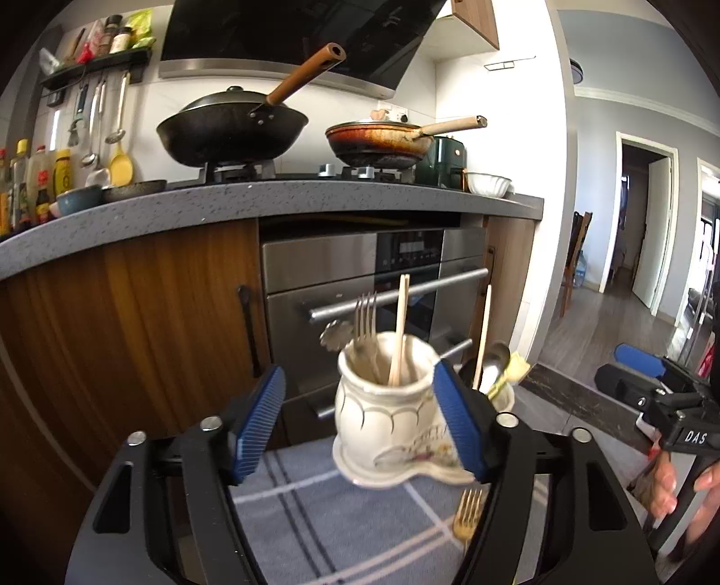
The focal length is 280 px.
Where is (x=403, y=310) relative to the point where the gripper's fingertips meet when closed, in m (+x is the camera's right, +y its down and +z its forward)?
(0.037, -0.023, 0.105)

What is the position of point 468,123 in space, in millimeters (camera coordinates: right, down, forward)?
(236, -379, 482)

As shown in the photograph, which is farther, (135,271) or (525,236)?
(525,236)

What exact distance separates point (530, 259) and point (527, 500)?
1161 mm

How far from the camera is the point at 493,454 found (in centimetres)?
6.3

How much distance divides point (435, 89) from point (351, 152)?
2.937 feet

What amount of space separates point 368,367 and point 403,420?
0.201 ft

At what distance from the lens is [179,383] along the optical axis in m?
0.336

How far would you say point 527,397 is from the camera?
1041 mm

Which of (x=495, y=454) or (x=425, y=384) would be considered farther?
(x=425, y=384)

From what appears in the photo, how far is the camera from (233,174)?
1.725 ft

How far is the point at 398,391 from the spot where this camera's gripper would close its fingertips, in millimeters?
72

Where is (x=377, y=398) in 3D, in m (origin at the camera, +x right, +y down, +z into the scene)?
(0.013, 0.075, 0.195)

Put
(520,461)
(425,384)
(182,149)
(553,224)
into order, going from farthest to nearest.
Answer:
(553,224)
(182,149)
(425,384)
(520,461)

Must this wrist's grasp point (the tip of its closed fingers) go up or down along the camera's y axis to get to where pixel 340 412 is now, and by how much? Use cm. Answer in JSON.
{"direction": "down", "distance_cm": 6.4}

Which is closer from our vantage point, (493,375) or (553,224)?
(493,375)

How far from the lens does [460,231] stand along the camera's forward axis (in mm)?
614

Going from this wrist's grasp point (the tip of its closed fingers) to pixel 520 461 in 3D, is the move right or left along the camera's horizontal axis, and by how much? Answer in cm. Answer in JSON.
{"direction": "right", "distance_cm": 4.2}

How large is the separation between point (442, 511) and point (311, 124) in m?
1.095

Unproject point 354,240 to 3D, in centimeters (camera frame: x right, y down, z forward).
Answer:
(-0.8, -9.3, 44.8)

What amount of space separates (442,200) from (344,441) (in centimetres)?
45.3

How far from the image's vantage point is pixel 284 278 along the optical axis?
39.5 cm

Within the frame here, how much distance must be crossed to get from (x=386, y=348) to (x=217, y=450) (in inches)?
7.98

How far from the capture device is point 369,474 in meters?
0.241

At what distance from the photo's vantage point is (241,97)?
383 millimetres

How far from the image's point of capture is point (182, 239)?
28.7 centimetres

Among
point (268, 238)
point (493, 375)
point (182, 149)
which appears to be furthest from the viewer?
point (182, 149)
